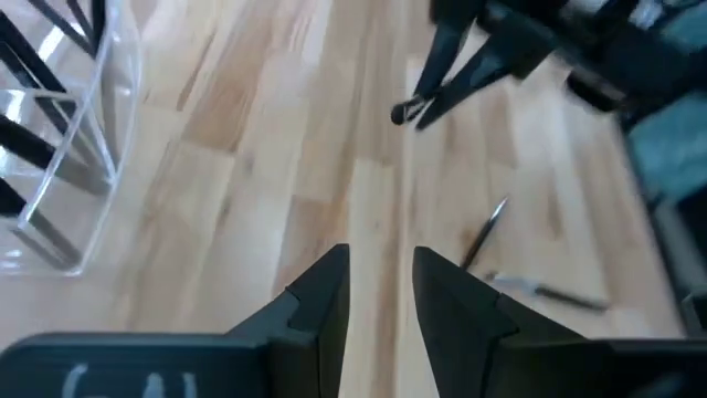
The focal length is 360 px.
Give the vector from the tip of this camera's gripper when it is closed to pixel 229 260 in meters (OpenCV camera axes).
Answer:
(-0.088, 0.016, 0.111)

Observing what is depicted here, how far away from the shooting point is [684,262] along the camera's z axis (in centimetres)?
38.4

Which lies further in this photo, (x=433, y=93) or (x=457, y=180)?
(x=457, y=180)

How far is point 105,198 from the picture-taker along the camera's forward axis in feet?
0.684

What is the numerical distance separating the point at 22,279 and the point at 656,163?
642mm

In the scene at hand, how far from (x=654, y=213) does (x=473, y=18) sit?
0.380 m

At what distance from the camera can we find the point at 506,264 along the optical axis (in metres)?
0.303

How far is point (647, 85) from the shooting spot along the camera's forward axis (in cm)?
17.8

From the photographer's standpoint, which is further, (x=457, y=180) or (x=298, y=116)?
(x=457, y=180)

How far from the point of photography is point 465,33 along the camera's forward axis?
0.209 metres

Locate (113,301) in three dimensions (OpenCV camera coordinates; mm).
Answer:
(-130, 52, 189)

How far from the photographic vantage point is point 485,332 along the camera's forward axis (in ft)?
0.205

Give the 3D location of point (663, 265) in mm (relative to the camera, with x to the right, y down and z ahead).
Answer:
(334, 68, 384)

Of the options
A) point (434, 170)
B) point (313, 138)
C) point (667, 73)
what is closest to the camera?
point (667, 73)

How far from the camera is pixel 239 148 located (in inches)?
10.03

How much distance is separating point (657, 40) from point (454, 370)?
201 millimetres

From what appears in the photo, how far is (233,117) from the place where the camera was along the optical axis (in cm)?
26.4

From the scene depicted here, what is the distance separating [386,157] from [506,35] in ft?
0.435

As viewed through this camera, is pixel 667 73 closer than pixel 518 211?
Yes

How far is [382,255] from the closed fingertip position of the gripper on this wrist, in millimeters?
154

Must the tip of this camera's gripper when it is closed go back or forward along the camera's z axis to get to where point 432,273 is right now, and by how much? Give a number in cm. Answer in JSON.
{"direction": "back", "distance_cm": 2.2}

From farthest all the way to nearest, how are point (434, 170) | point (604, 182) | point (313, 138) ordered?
1. point (604, 182)
2. point (434, 170)
3. point (313, 138)

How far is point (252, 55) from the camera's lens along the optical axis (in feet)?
0.965

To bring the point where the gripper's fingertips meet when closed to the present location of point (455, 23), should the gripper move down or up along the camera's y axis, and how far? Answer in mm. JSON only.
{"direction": "up", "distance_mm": 121}

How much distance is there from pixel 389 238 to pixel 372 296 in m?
0.047

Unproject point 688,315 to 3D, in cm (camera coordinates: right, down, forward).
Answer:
(33.4, 11.3, 35.6)

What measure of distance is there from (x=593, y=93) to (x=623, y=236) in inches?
9.46
